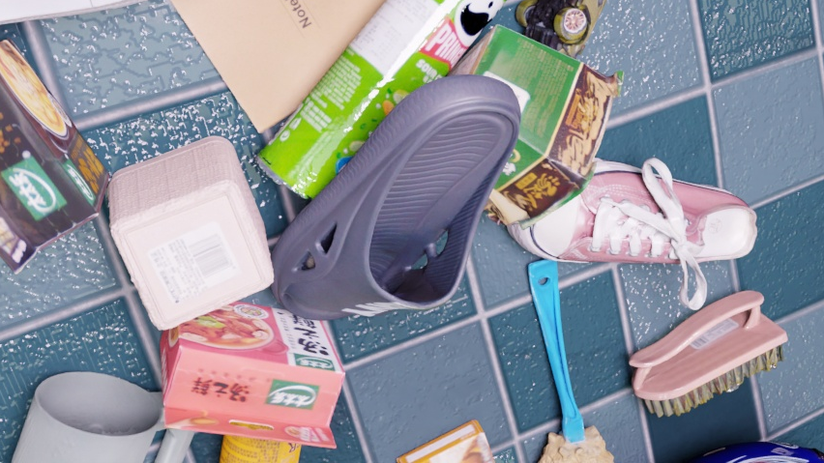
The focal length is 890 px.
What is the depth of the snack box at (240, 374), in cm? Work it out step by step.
Edge pixels: (162, 374), (344, 374)
Real size parallel to the image plane ≈ 12.6 cm
Size in pixels = 344 - 162 = 182 px
Depth = focal length * real size / size in pixels = 890 * 12.6 / 182 = 61.6 cm
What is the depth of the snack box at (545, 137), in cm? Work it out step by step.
Edge pixels: (504, 26), (504, 224)
Real size parallel to the image plane ≈ 14.6 cm
Size in pixels = 224 - 26 = 198 px
Depth = focal length * real size / size in pixels = 890 * 14.6 / 198 = 65.6 cm
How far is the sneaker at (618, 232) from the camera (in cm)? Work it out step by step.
Edge pixels: (508, 226), (707, 295)
Real size parallel to the image plane ≈ 17.7 cm
Size in pixels = sqrt((707 - 508)^2 + (295 - 226)^2) = 211 px
Depth = focal length * real size / size in pixels = 890 * 17.7 / 211 = 74.7 cm
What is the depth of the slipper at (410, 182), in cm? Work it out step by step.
Edge pixels: (507, 85), (300, 316)
Real size parallel to the image plane ≈ 20.7 cm
Size in pixels = sqrt((507 - 300)^2 + (316 - 85)^2) = 310 px
Depth = focal length * real size / size in pixels = 890 * 20.7 / 310 = 59.4 cm
